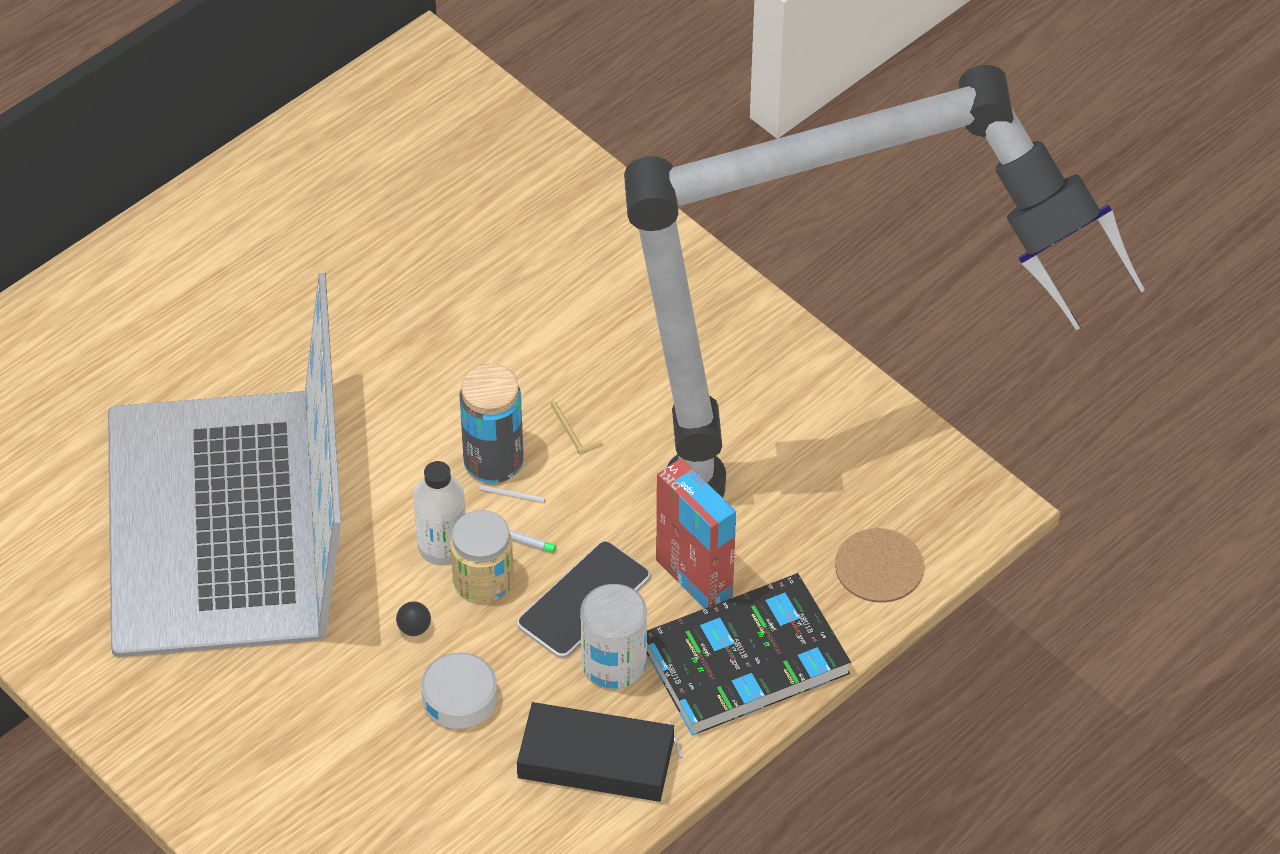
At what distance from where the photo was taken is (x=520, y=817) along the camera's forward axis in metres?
3.877

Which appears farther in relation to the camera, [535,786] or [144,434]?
[144,434]

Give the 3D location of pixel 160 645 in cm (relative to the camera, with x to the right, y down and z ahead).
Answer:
(-54.6, 24.9, 400.0)

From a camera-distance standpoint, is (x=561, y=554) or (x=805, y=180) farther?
(x=805, y=180)

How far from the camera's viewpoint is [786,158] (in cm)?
376.4

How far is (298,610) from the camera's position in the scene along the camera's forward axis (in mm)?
4029

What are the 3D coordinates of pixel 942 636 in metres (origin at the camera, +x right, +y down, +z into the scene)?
(0.435, 0.302, 5.056)

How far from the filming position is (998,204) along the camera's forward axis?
5.556 meters

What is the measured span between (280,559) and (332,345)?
1.087ft

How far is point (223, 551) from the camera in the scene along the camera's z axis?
407.8 centimetres

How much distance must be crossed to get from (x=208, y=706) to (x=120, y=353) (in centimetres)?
53.0

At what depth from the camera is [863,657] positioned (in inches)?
157.73

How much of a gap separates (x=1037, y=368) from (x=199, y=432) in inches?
64.21

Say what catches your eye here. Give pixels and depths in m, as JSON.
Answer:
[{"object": "box", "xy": [695, 534], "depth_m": 3.955}, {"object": "phone", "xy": [569, 594], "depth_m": 4.048}]

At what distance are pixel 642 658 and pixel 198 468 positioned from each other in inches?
23.52

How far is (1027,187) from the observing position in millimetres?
3872

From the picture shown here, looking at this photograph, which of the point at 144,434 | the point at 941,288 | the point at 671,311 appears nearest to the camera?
the point at 671,311

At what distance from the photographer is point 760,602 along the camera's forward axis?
4.022m
